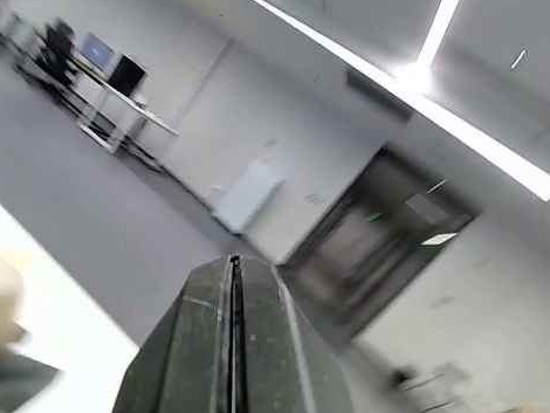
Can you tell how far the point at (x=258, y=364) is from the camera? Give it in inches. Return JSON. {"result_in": 2.4}
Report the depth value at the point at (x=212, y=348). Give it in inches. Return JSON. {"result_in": 2.4}
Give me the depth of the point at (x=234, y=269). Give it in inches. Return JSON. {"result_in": 3.3}
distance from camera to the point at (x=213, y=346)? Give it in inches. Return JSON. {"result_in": 2.4}
